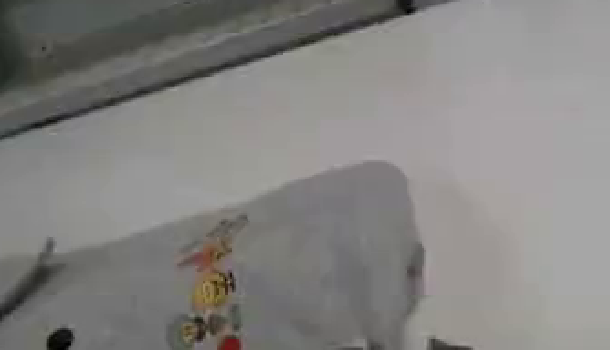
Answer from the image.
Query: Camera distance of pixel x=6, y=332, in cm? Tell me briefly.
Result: Depth: 38.8 cm.
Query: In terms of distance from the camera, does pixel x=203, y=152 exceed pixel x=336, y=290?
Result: yes
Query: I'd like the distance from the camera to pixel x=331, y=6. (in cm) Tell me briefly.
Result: About 101.7 cm.
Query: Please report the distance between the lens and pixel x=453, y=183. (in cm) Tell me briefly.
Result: Around 33.2 cm.
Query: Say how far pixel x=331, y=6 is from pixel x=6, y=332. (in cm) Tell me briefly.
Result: ~76.9 cm
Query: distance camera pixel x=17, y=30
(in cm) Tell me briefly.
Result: Estimated at 148.8 cm.
